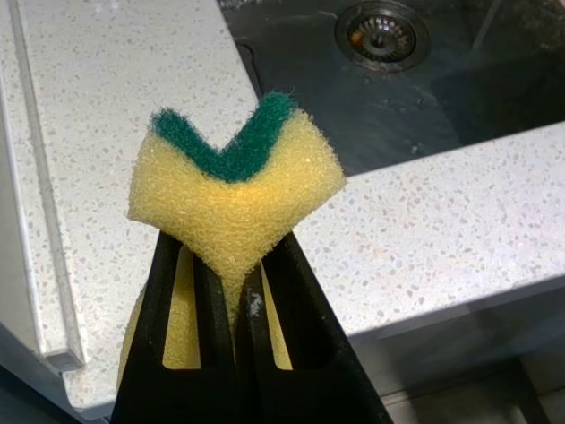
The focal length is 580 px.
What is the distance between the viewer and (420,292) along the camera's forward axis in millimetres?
371

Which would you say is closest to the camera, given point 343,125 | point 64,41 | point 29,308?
point 29,308

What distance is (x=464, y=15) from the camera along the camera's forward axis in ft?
2.620

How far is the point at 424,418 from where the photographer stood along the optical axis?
119.4 cm

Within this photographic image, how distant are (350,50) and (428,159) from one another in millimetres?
386

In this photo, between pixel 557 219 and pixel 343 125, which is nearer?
pixel 557 219

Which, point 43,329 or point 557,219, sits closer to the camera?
point 43,329

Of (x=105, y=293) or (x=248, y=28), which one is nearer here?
(x=105, y=293)

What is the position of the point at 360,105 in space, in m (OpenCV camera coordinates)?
(0.090, -0.127, 0.730)

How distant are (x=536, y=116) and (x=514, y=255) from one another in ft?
1.344

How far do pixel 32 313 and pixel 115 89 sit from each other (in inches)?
7.51

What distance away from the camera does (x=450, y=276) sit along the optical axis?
1.245 ft

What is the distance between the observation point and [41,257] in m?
0.306

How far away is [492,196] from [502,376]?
95.8cm

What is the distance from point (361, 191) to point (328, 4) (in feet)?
1.554

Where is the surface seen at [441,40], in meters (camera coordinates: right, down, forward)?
(0.195, -0.214, 0.783)

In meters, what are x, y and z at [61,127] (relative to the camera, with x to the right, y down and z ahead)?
(-0.154, -0.059, 0.392)

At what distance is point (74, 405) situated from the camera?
0.311m

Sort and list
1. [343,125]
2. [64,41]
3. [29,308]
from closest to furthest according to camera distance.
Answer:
[29,308]
[64,41]
[343,125]

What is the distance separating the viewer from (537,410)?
1.191 meters

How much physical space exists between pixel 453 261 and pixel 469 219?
33 millimetres

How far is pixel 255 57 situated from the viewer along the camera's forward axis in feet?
2.457

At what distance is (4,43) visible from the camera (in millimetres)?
369
